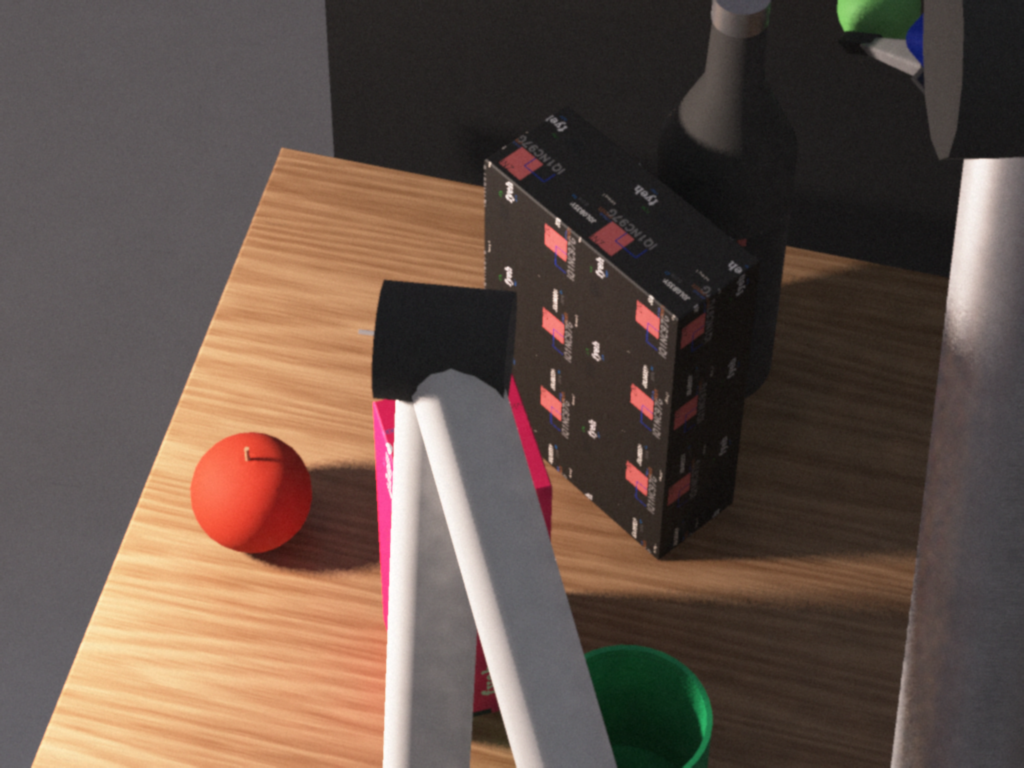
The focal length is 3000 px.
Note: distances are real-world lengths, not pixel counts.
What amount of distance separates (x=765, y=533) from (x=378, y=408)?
298 mm

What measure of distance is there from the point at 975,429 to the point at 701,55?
74.4 centimetres

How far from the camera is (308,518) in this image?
1705mm

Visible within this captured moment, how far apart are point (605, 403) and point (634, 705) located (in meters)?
0.168

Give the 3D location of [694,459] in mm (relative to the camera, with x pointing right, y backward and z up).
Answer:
(100, -1637, -41)

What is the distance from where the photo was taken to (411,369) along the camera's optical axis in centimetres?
127.5

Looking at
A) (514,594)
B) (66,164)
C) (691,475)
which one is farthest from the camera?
(66,164)

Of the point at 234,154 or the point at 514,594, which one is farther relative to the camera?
the point at 234,154

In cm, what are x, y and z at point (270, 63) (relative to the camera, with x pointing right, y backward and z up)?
(-25.3, -313.8, 33.5)

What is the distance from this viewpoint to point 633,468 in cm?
164.8

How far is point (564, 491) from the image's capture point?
1717mm

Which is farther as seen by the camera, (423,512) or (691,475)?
(691,475)

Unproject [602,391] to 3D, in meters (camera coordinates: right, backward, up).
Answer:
(0.049, -1.626, -0.004)

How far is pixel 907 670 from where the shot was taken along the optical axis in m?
1.324

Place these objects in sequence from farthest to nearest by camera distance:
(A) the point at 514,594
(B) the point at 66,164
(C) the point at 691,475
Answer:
(B) the point at 66,164
(C) the point at 691,475
(A) the point at 514,594

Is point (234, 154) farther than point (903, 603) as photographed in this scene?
Yes

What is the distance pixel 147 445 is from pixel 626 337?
1.330 metres

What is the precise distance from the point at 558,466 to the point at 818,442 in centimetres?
15.3

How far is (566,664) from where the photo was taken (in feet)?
4.066

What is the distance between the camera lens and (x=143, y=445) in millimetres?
2834

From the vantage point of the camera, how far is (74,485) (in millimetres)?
2805

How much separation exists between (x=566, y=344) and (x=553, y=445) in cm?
10.0

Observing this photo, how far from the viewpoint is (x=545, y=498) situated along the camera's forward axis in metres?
1.480
